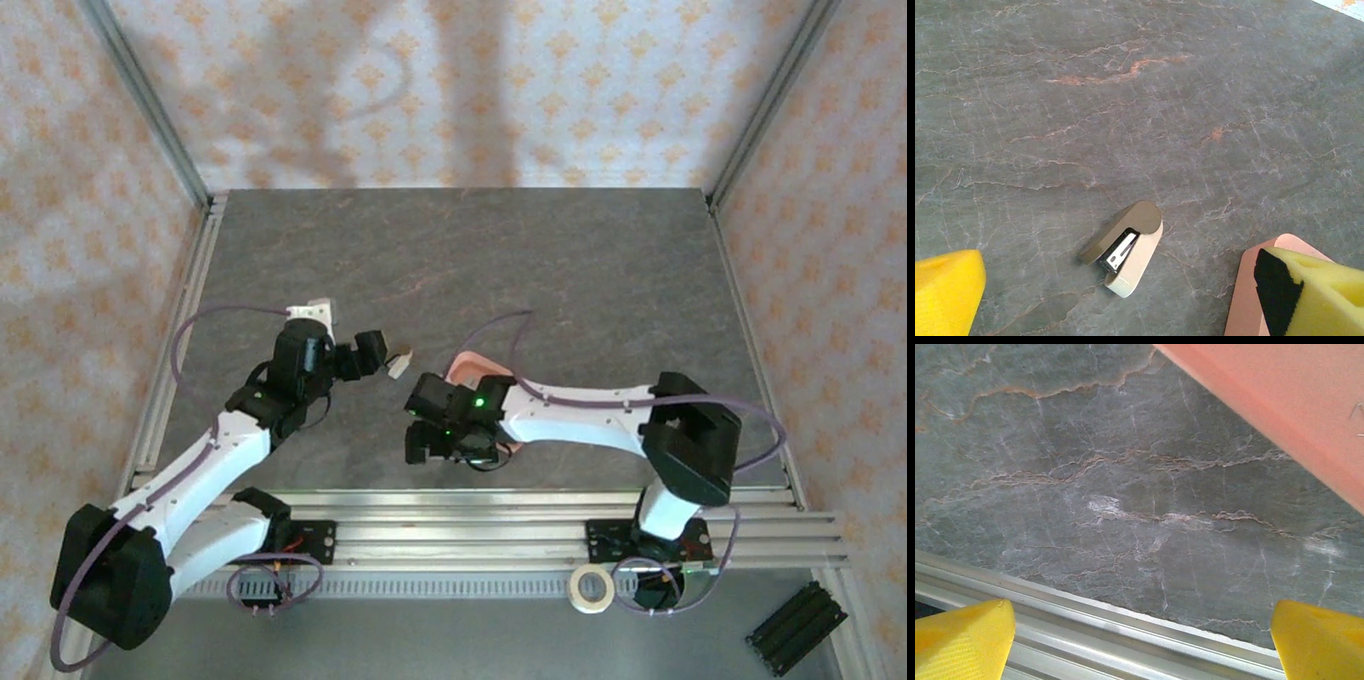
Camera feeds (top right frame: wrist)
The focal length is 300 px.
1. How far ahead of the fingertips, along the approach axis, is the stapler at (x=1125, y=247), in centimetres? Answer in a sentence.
The along-axis distance from the fingertips to the stapler at (x=1125, y=247) works out to 9.4cm.
